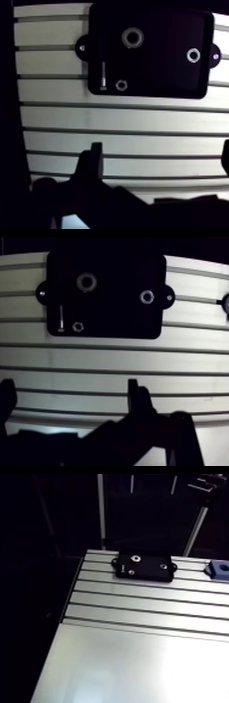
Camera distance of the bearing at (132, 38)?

~15.0 inches

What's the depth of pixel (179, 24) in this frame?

~14.8 inches

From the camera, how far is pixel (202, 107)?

~17.0 inches

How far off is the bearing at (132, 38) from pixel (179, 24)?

~3.2 inches

